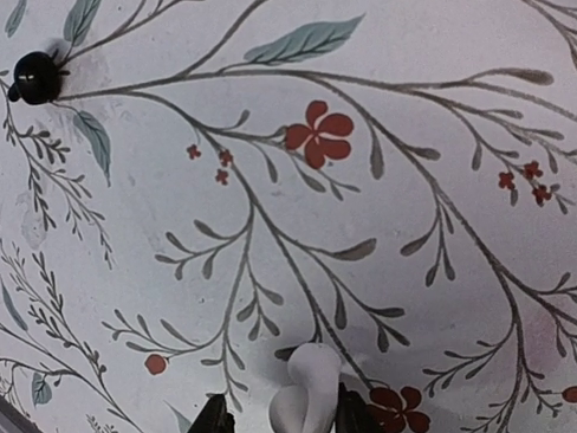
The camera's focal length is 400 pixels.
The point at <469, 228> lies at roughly 81 millimeters from the camera.
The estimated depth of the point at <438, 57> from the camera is 76 millimeters.
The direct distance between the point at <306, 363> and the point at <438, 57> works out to 78 millimeters.
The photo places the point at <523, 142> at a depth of 73 millimeters.
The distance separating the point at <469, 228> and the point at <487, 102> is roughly 27 millimeters.
